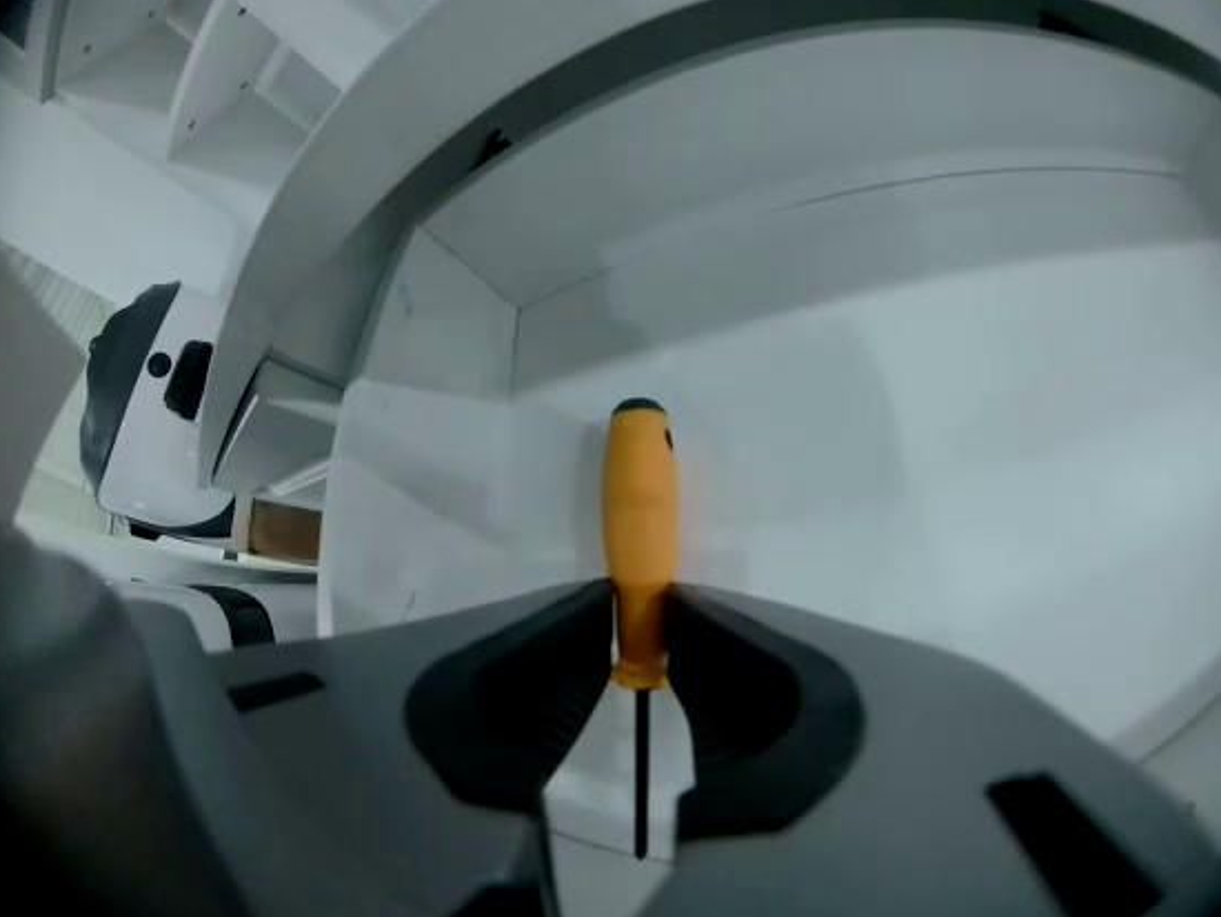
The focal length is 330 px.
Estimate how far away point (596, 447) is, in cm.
15.0
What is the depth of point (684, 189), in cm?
13.9
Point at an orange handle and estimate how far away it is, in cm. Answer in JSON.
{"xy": [642, 482], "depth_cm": 11.7}
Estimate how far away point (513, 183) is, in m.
0.131
